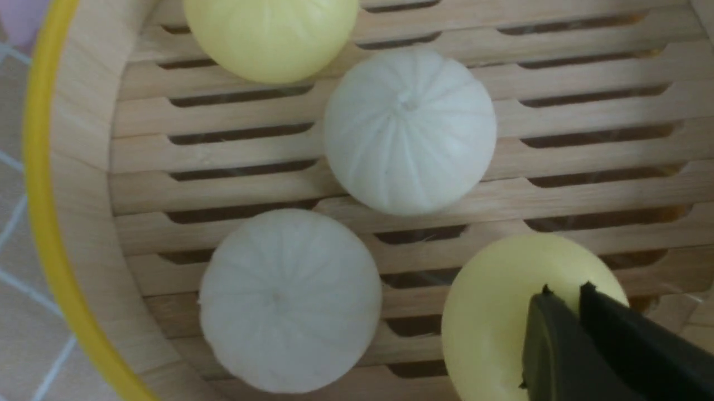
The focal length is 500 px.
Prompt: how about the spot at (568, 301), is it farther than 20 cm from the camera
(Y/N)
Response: N

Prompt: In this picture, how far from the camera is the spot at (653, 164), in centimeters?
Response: 17.1 cm

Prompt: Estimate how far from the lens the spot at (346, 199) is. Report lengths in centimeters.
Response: 17.7 cm

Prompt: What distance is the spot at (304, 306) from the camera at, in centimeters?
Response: 14.0 cm

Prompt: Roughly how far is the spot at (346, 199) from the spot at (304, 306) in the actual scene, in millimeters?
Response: 49 mm

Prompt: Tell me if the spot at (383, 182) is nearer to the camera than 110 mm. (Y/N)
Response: N

